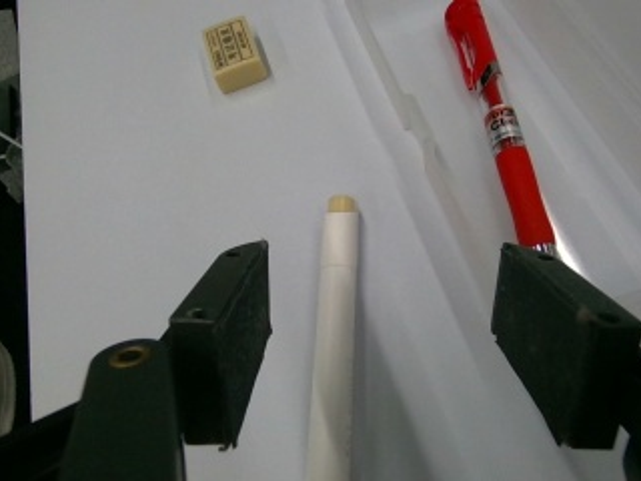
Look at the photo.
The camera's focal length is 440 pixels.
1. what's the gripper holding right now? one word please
nothing
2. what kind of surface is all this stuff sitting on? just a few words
a plain white surface
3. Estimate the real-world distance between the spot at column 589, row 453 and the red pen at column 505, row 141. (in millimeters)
103
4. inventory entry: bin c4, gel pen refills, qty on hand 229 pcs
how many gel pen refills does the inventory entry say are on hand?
229 pcs
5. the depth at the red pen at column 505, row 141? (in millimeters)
155
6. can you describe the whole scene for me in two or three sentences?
two dark gripper fingers are open over a white surface, with a slim white pen-like stick with a tan tip lying between them. a small cream block with dark printing sits farther back on the left. on the right, a red pen lies in what looks like a clear or white plastic tray.
